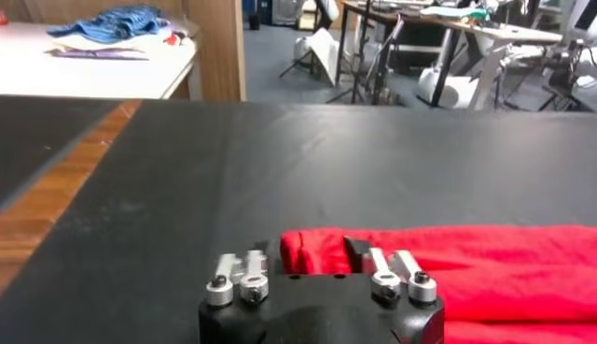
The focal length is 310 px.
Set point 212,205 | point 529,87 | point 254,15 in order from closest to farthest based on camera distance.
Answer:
1. point 212,205
2. point 529,87
3. point 254,15

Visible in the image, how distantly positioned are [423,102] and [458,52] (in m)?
0.550

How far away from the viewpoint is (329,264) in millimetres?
241

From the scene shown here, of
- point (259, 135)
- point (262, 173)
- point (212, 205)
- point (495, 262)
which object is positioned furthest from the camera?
point (259, 135)

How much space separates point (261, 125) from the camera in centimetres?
43.4

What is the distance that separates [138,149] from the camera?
1.182ft

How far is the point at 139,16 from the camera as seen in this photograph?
0.724 meters

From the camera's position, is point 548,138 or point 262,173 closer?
point 262,173

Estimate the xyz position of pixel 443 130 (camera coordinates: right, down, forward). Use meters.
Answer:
(0.218, -0.064, 0.461)

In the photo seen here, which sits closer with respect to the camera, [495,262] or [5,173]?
[495,262]

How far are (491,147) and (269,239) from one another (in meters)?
0.350

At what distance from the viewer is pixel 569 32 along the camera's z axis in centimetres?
157.5

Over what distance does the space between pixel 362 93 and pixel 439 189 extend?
95.83 inches

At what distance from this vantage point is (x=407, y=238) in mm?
264

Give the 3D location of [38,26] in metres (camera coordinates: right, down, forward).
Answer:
(-0.757, -0.423, 0.883)

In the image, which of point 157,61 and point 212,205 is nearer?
point 212,205

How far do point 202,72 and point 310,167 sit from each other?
2.787ft

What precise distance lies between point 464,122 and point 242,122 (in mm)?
349

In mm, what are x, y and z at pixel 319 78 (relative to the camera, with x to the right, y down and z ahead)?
(215, -992, 3250)

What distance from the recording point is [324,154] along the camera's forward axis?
0.380m

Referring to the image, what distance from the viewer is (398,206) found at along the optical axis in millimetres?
309

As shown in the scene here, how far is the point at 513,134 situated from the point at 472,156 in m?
0.126

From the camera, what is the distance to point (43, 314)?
19.1cm
